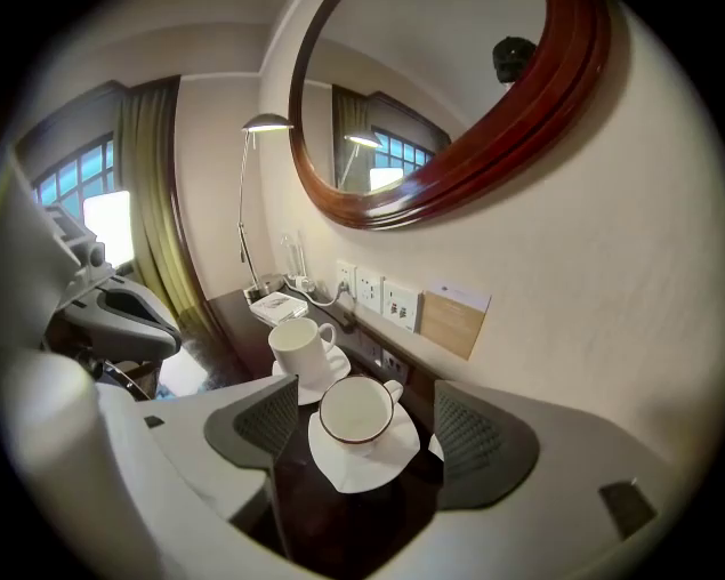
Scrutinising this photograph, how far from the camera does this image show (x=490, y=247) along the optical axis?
181mm

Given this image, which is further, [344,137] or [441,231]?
[344,137]

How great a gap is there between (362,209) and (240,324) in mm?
477

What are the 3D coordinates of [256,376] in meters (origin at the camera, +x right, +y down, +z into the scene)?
(-0.217, 0.175, 0.297)

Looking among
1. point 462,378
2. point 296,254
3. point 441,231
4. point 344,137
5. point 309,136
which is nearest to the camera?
point 441,231

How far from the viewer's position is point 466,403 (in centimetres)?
6.2

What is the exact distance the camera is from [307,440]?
0.194 meters

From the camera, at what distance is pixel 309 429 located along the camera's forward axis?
0.203 meters

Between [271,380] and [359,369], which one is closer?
[271,380]

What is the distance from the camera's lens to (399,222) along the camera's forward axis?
0.257 m

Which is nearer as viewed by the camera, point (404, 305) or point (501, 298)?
point (501, 298)

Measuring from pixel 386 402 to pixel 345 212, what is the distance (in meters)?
0.347

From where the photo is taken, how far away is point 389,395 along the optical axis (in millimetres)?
162

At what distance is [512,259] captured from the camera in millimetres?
164

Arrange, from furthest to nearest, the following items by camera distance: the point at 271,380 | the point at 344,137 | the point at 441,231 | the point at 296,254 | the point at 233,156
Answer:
1. the point at 233,156
2. the point at 296,254
3. the point at 344,137
4. the point at 441,231
5. the point at 271,380

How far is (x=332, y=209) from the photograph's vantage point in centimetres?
38.4

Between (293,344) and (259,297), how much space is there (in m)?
0.473

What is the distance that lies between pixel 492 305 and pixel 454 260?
0.080 meters

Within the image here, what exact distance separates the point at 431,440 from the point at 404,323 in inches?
8.17

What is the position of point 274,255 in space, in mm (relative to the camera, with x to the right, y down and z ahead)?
(-654, -261, 1190)

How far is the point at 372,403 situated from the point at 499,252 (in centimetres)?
22.7

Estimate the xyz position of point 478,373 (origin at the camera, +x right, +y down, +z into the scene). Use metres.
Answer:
(0.190, 0.137, 0.232)

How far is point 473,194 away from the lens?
6.38 inches
